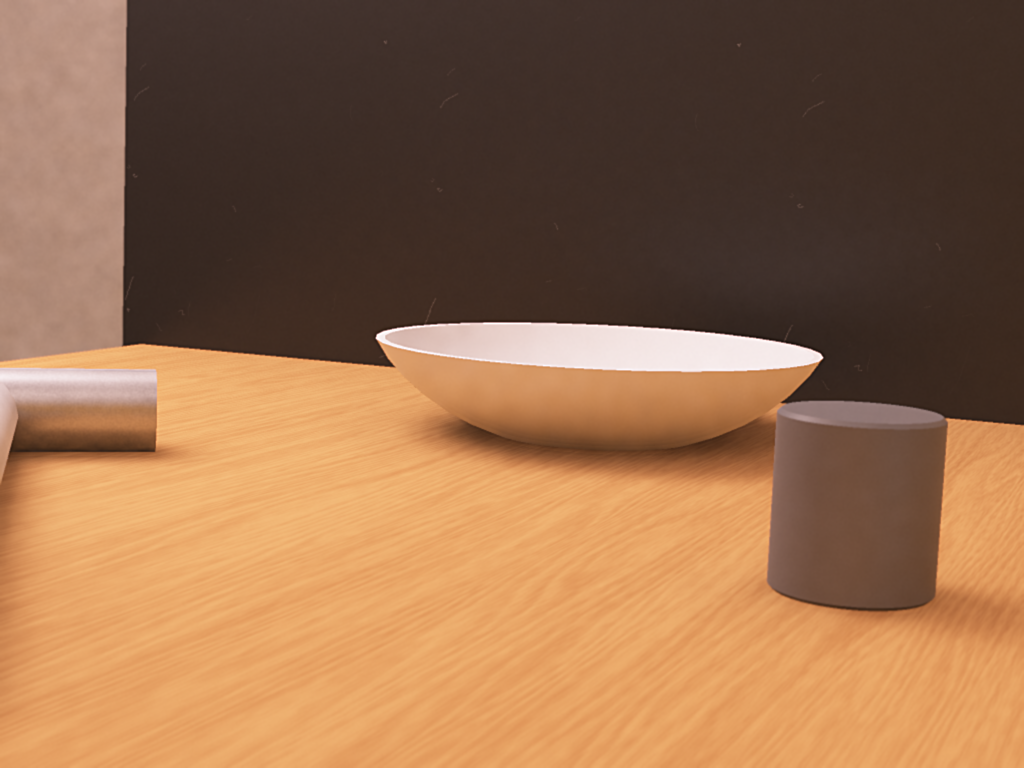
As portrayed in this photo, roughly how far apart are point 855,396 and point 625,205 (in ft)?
0.437

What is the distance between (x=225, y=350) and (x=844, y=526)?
20.60 inches

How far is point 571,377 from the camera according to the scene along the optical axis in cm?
54.9

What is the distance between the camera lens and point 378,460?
21.82 inches

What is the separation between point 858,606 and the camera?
0.381 meters

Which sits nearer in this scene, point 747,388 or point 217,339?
point 747,388

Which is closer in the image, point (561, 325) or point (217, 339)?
point (561, 325)

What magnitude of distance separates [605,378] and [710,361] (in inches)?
5.58

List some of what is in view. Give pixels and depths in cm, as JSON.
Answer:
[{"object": "cylinder", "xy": [856, 505], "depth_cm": 37.9}]

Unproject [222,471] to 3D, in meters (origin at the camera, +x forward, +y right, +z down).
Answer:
(0.523, -0.089, 0.027)

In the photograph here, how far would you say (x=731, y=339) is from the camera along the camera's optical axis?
2.233ft

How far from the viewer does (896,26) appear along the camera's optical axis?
2.319 ft

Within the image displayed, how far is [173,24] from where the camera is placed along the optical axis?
0.846 m

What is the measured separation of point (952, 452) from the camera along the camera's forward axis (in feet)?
2.039

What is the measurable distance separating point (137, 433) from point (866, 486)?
0.257 m

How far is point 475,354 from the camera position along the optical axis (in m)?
0.681

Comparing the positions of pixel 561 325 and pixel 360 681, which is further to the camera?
pixel 561 325

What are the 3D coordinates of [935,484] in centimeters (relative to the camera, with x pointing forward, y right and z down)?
(38.5, 9.6, 2.3)
